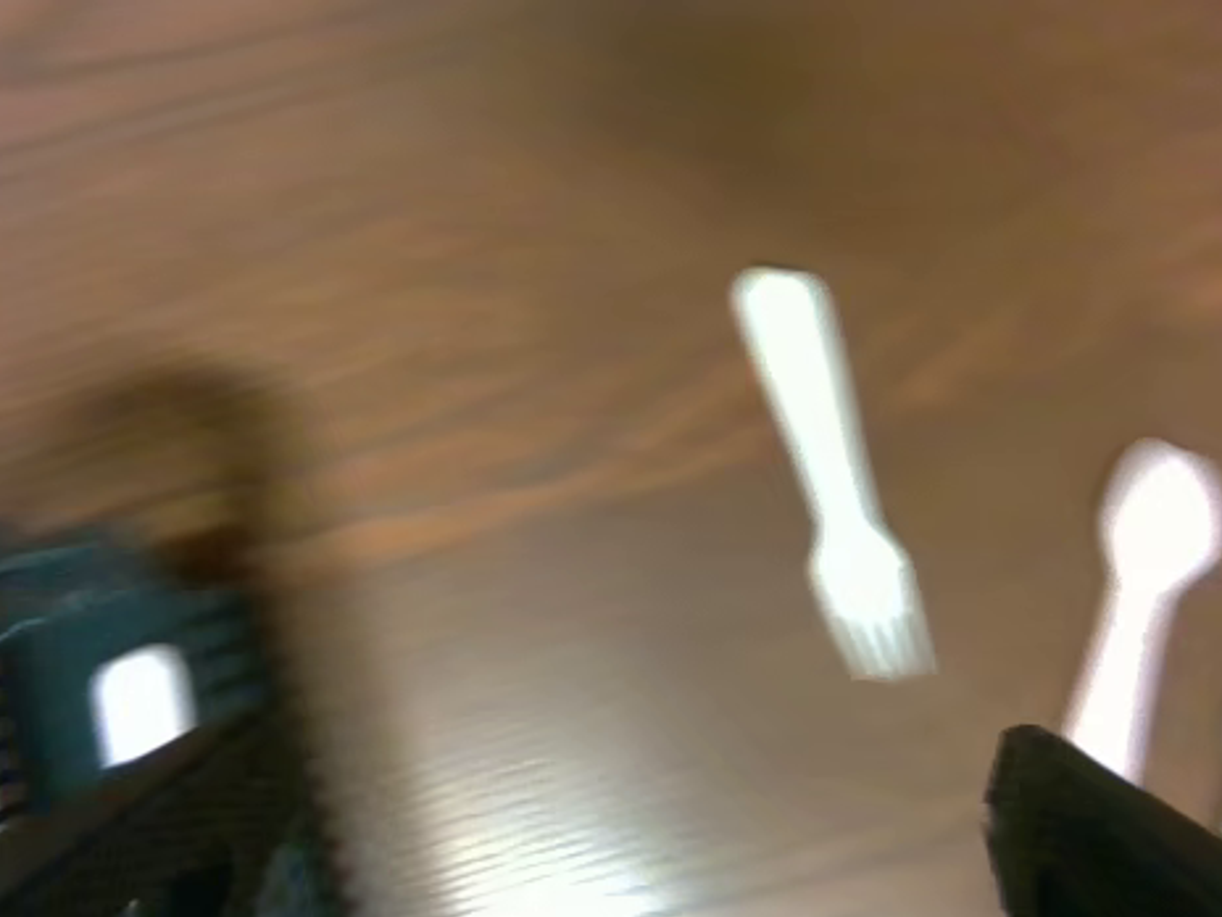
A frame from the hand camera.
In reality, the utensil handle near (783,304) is 3 centimeters wide.
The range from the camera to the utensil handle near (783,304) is 34 centimeters.
